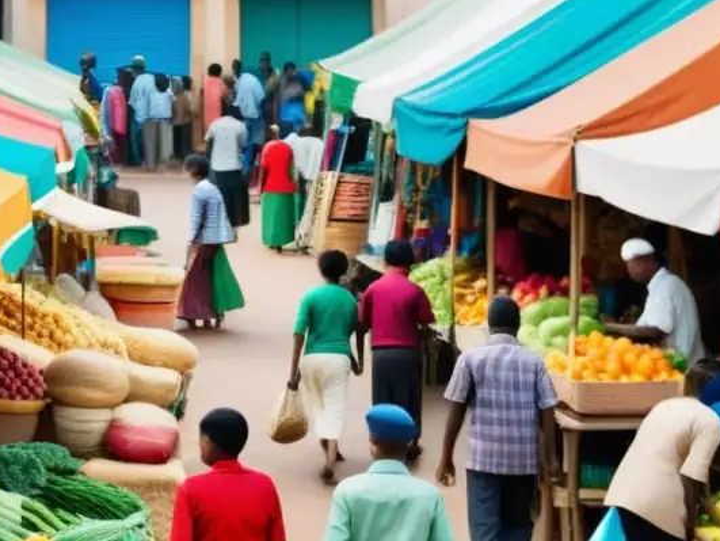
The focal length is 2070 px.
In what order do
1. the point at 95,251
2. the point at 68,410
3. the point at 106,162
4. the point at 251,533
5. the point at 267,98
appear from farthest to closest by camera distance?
the point at 267,98 → the point at 106,162 → the point at 95,251 → the point at 68,410 → the point at 251,533

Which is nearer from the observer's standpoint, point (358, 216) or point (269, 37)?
point (358, 216)

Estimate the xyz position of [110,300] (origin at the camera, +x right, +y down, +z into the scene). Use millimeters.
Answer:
(-2198, 262, 18220)

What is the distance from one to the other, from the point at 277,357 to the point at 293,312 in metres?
2.68

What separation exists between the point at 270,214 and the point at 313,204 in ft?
2.29

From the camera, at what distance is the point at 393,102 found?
670 inches

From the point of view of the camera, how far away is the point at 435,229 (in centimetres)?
1963

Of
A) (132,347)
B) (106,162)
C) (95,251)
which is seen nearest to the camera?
(132,347)

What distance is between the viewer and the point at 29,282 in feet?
52.1

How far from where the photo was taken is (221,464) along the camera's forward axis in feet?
24.6

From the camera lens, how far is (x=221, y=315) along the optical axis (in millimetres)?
20198

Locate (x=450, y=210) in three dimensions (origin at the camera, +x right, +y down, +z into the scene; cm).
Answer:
(82, -54, 1878)

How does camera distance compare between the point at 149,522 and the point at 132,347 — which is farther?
the point at 132,347

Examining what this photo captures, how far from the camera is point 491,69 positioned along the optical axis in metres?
16.3

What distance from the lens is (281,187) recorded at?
25573 mm

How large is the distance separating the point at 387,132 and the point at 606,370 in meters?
10.3

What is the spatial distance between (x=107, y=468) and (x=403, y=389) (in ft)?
9.19

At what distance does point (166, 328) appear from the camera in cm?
1860

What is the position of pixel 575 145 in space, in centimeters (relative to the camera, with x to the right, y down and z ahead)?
(128, -74, 1239)

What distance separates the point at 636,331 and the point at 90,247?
7.88 metres

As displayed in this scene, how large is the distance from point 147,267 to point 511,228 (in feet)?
11.9

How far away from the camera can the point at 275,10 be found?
37.1m

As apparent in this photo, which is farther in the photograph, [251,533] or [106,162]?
[106,162]
